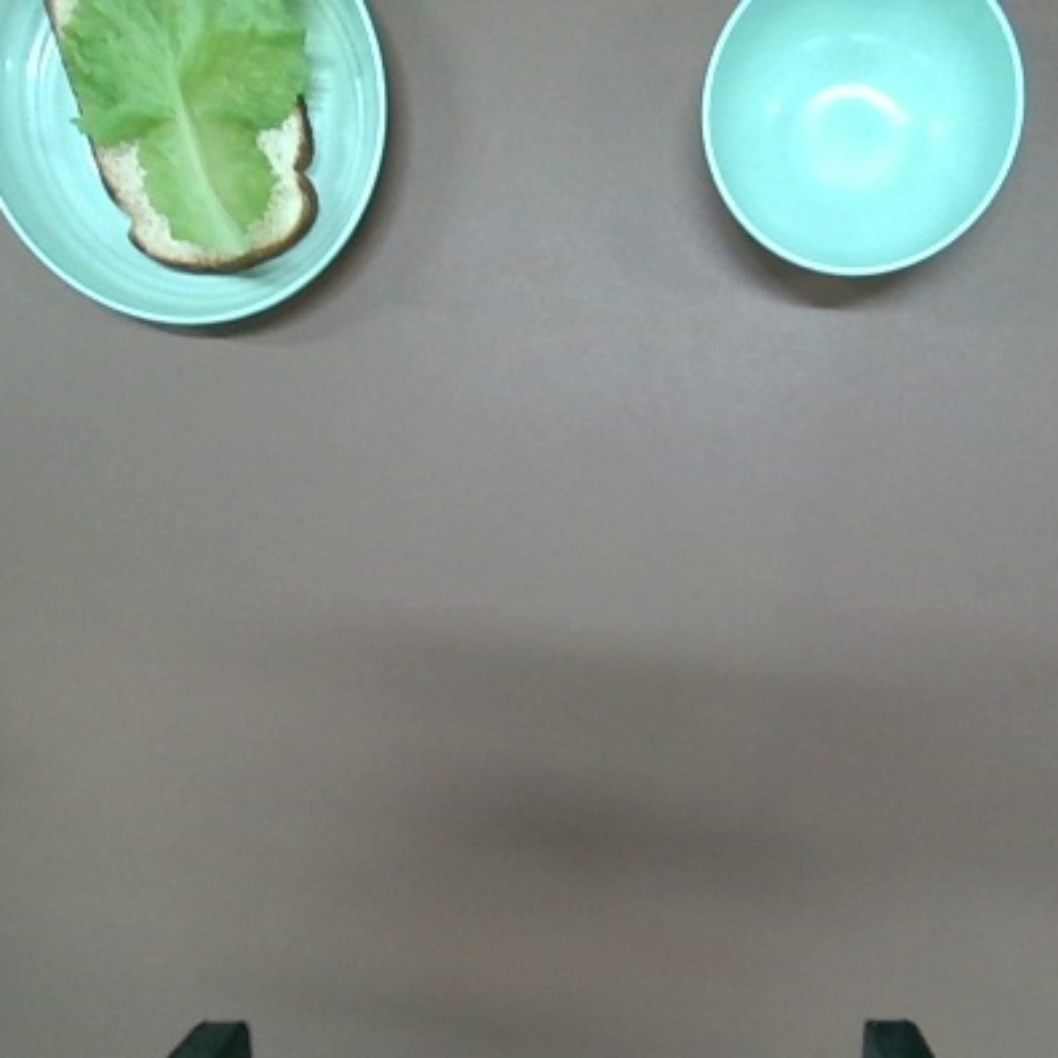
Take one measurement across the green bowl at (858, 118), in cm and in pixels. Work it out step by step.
Physical span ≈ 13.5 cm
Edge pixels: (703, 137), (1019, 137)
Span in pixels = 1019 - 703 = 316 px
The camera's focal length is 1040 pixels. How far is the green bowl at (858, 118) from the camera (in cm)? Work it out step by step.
Depth = focal length * physical span / span in pixels = 1040 * 13.5 / 316 = 44.4 cm
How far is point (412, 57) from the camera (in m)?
0.489
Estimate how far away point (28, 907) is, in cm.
58.5
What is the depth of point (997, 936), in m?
0.560
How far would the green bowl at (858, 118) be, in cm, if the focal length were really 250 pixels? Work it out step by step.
Depth = focal length * physical span / span in pixels = 250 * 13.5 / 316 = 10.7 cm
